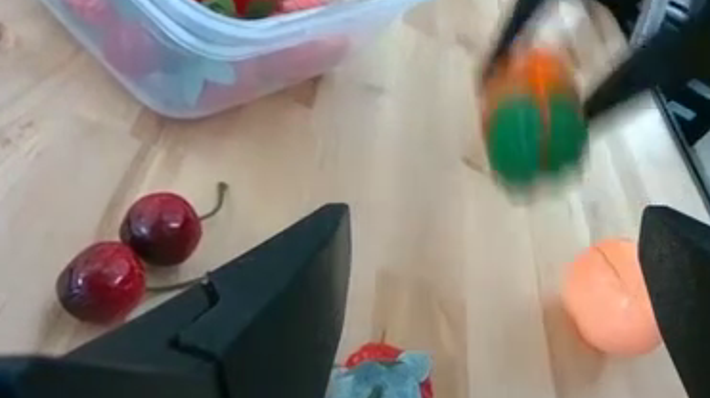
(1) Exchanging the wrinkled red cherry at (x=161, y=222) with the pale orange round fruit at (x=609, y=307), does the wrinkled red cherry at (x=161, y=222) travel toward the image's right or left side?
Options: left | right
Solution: right
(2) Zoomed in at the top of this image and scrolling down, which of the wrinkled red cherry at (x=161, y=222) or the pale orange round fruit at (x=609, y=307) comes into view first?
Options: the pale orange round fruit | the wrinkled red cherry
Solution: the wrinkled red cherry
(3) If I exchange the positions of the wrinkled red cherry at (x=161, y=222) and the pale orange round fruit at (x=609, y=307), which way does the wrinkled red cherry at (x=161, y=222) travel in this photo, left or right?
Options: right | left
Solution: right
